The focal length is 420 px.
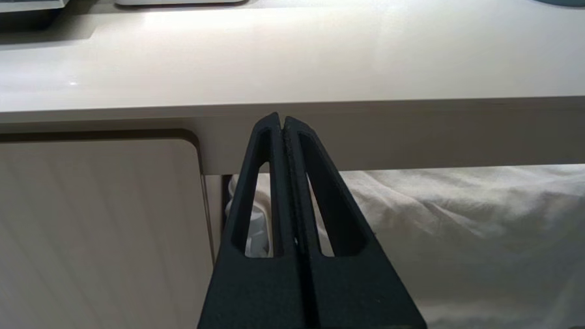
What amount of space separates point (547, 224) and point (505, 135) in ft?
1.31

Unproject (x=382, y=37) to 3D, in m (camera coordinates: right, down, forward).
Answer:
(0.104, -0.151, 0.512)

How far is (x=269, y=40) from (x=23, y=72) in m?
0.28

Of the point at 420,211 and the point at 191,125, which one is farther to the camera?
the point at 420,211

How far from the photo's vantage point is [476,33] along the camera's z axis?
52.9cm

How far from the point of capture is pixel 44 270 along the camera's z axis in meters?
0.56

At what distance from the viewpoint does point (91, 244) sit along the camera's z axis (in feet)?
1.73

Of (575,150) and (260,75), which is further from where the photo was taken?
(575,150)

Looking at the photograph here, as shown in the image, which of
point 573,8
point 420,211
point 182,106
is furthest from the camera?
point 420,211

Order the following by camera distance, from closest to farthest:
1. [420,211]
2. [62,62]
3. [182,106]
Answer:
[182,106] → [62,62] → [420,211]

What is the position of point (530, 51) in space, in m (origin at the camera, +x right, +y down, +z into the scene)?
(0.267, -0.129, 0.504)

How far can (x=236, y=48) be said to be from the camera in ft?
1.58

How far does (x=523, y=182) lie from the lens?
78.7cm

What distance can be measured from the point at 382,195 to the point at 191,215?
381mm

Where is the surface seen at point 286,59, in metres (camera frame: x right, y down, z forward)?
(-0.007, -0.117, 0.469)

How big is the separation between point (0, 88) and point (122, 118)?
0.469ft

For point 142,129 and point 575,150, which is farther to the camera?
point 575,150

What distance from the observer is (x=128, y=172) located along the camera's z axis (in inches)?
17.37

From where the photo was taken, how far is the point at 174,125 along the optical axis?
415 millimetres

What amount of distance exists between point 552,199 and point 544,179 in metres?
0.04

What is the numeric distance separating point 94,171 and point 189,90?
0.14 meters

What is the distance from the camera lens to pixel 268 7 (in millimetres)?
562

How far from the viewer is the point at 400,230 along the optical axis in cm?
77.0
